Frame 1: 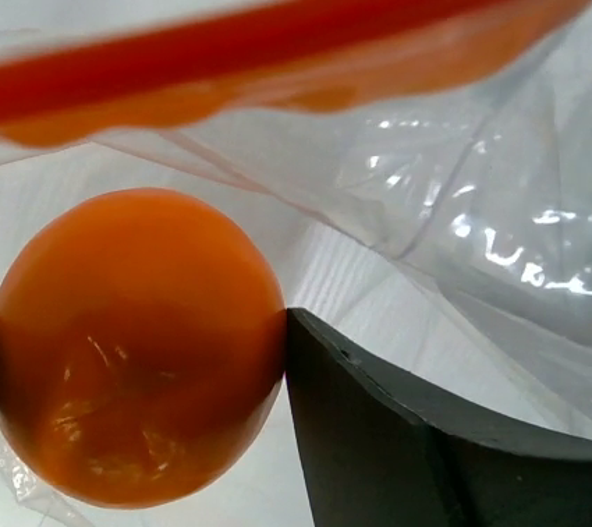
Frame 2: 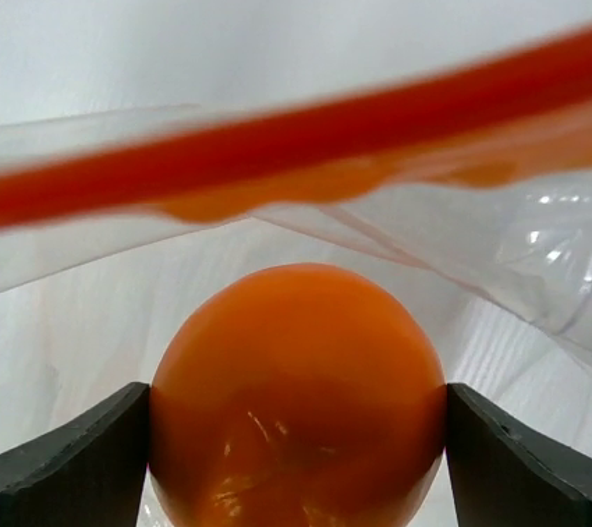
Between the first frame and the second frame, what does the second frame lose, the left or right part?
right
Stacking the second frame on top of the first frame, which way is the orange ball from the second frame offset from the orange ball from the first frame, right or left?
right
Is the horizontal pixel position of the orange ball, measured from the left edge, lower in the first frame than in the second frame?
yes
